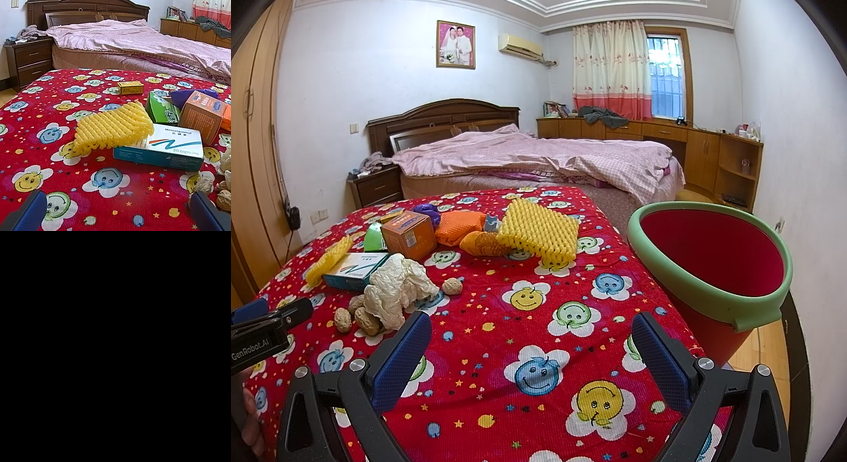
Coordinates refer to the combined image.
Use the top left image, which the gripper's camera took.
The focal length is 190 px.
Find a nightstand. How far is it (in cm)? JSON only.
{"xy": [29, 59], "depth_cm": 153.6}
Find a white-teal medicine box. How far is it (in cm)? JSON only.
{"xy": [165, 147], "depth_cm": 17.9}
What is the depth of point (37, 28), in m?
1.677
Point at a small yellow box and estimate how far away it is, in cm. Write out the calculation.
Position in the image: (129, 87)
Endpoints: (118, 88), (143, 87)
Apparent span = √((143 − 118)² + (88 − 87)²) = 25 px
True span ≈ 4.4 cm
Depth = focal length × true span ÷ apparent span = 190 × 4.4 ÷ 25 = 33.4 cm
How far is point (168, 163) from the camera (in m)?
0.178
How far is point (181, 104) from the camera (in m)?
0.274
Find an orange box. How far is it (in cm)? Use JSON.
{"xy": [203, 117], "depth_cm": 20.4}
